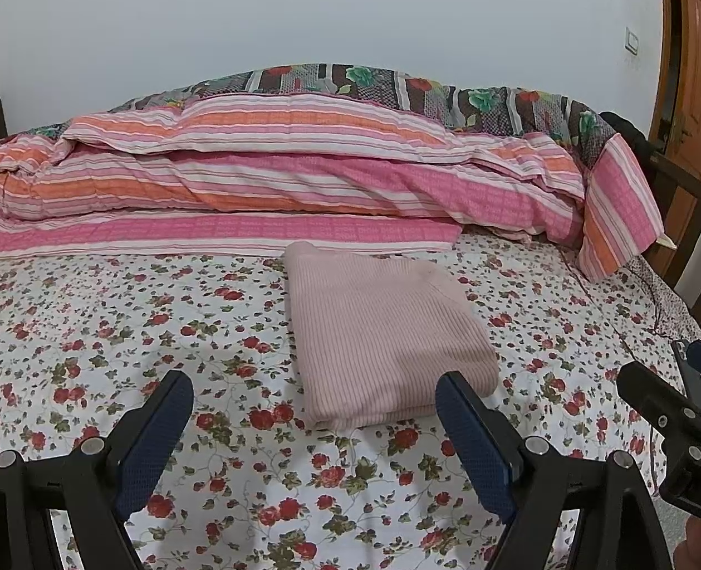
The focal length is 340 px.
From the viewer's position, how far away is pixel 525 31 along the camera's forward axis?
62.9cm

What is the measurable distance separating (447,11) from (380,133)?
17.21 inches

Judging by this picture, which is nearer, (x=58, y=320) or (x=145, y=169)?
(x=58, y=320)

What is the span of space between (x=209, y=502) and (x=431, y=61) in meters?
0.887

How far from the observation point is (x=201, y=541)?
20.0 cm

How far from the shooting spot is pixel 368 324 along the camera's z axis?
0.352m

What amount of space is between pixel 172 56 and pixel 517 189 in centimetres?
84.9

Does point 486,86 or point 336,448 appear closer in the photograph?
point 336,448

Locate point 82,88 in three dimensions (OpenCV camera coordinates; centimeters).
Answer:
(-74.2, -56.7, 62.0)

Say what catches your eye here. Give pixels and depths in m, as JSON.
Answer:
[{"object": "floral bedsheet", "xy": [97, 341], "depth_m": 0.326}, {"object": "pale pink ribbed garment", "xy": [383, 335], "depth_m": 0.338}]

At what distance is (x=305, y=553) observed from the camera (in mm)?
210

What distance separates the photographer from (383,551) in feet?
0.726

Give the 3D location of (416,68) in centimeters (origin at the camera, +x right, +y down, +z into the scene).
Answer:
(16.8, -50.2, 67.2)

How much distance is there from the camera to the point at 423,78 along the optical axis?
0.667m

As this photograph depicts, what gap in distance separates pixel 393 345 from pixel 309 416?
10.6cm

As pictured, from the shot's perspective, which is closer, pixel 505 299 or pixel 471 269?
pixel 505 299

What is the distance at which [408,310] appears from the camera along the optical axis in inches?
14.76

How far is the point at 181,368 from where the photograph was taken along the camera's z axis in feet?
1.051
